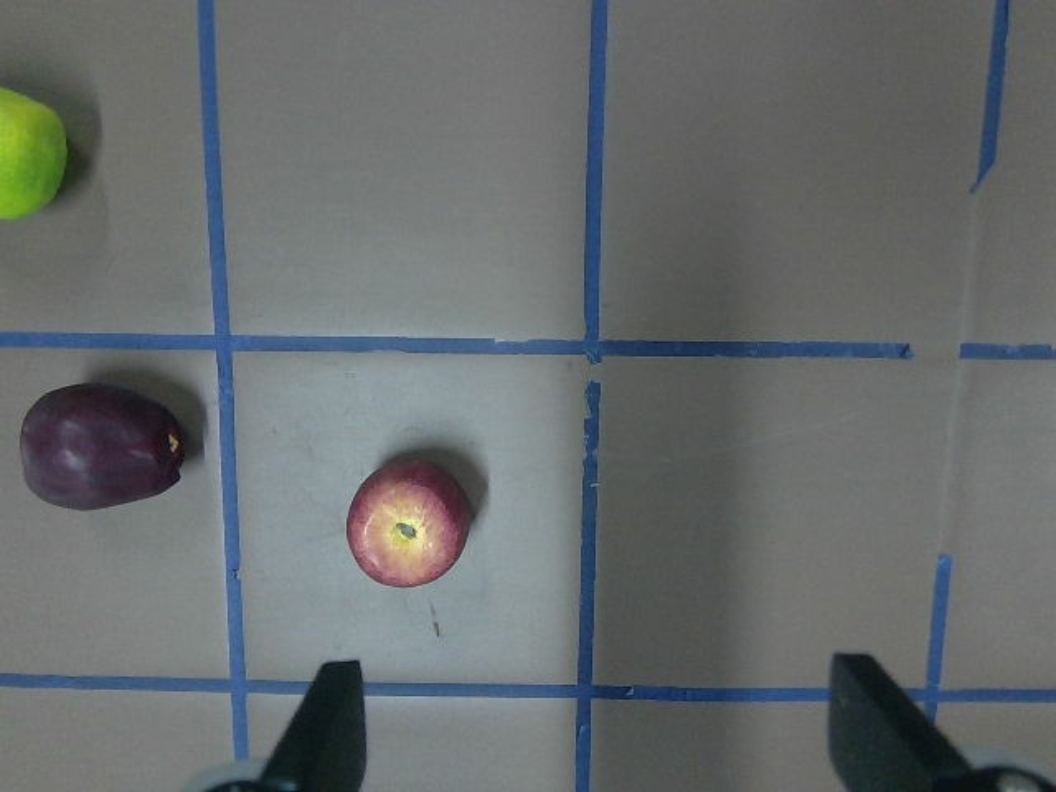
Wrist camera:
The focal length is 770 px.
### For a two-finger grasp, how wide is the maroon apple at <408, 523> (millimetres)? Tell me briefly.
About 72 mm across.

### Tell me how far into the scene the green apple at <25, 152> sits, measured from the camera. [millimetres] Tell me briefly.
Depth: 423 mm.

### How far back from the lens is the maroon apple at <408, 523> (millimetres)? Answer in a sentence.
Its depth is about 453 mm.

